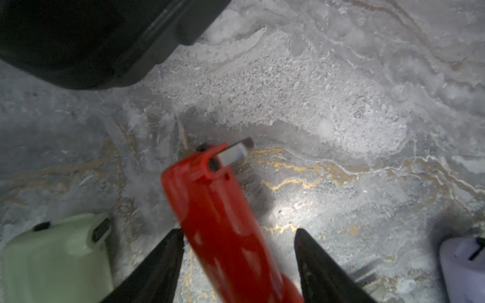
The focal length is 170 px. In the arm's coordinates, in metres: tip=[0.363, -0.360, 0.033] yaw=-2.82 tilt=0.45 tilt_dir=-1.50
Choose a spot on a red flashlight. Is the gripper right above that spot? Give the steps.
Red flashlight: at (222, 222)
Where the gripper would land: (239, 239)
Gap right in the image ≈ -0.010 m
Gap up in the image ≈ 0.018 m
Image right, in the arm's axes = (cos(yaw), sin(yaw)) = (cos(-2.82), sin(-2.82)) = (-0.949, -0.316)
Image up, in the arm's axes = (-sin(yaw), cos(yaw)) = (0.316, -0.949)
Move = gap right * image right + gap up * image up = -0.010 * (-0.949, -0.316) + 0.018 * (0.316, -0.949) = (0.015, -0.014) m
Goal = tip + move = (0.363, -0.360) + (0.015, -0.014) = (0.378, -0.374) m
Distance to move = sqrt(0.015^2 + (-0.014)^2) = 0.021 m
Lined up (within 0.02 m)? 0.021 >= 0.02, so no
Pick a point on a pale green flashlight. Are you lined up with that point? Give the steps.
Pale green flashlight: at (52, 257)
Where the gripper would land: (239, 239)
Gap right in the image ≈ -0.086 m
Gap up in the image ≈ 0.003 m
Image right, in the arm's axes = (cos(yaw), sin(yaw)) = (cos(-2.82), sin(-2.82)) = (-0.949, -0.316)
Image up, in the arm's axes = (-sin(yaw), cos(yaw)) = (0.316, -0.949)
Move = gap right * image right + gap up * image up = -0.086 * (-0.949, -0.316) + 0.003 * (0.316, -0.949) = (0.083, 0.024) m
Goal = tip + move = (0.363, -0.360) + (0.083, 0.024) = (0.446, -0.336) m
Distance to move = sqrt(0.083^2 + 0.024^2) = 0.086 m
Lined up (within 0.02 m)? 0.086 >= 0.02, so no
